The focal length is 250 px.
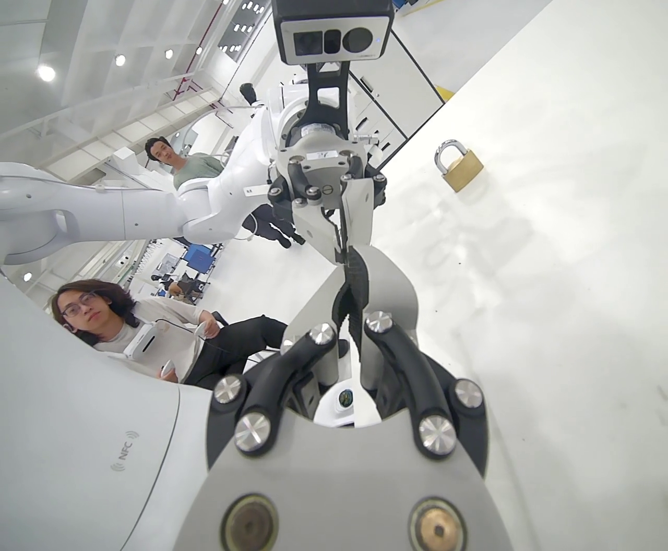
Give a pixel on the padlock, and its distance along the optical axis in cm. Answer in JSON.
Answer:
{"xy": [462, 168], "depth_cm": 31.1}

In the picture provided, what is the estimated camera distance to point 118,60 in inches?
128.18

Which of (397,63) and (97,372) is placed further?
(397,63)

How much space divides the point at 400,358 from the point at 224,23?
6.529 metres

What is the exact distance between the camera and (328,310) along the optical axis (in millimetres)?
98

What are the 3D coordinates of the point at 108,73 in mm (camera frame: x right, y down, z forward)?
(-3468, -2795, 3256)

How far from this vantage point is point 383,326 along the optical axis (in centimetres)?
7.9

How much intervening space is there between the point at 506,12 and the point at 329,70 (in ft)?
9.329

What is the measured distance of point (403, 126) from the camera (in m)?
1.917

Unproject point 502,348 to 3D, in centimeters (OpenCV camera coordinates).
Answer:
(12.6, 6.7, 19.3)

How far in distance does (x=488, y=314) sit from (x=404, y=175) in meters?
0.323

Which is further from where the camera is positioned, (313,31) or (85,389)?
(85,389)

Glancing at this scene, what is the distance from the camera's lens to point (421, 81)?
1.822 meters

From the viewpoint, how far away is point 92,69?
2.963 metres

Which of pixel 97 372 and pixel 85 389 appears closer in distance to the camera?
pixel 85 389

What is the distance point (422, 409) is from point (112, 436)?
343mm

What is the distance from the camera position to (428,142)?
45.5 centimetres

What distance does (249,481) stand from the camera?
0.049m
